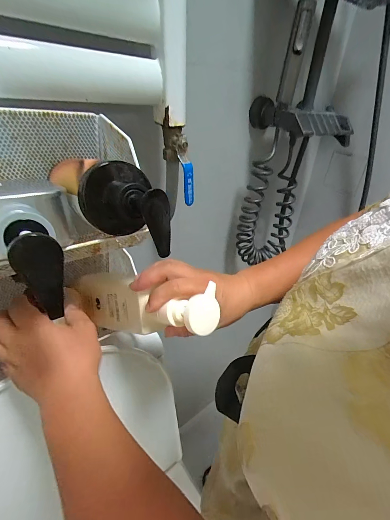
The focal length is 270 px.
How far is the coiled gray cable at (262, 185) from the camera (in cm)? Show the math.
Edge pixels: (278, 128), (249, 266)
Physical span: about 34.1 cm
Apparent span = sqrt((278 - 249)^2 + (266 - 128)^2) = 141 px
Distance = focal length * physical span / apparent span = 270 * 34.1 / 141 = 65.3 cm
